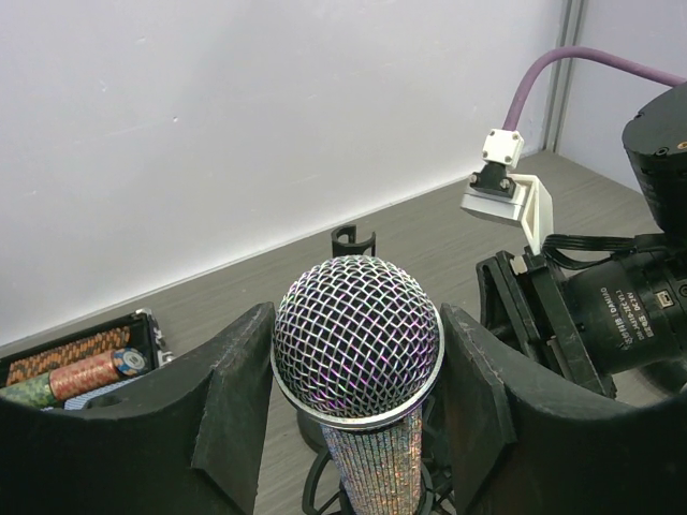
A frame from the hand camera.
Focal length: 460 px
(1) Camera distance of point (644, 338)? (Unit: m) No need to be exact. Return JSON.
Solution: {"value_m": 0.21}
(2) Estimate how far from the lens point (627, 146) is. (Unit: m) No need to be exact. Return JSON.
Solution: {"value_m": 0.19}
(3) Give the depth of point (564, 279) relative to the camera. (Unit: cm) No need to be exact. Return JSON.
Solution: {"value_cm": 25}
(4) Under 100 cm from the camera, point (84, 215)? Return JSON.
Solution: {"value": true}
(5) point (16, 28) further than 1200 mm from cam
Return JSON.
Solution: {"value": false}
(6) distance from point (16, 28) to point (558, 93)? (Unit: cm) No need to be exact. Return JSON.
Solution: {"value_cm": 86}
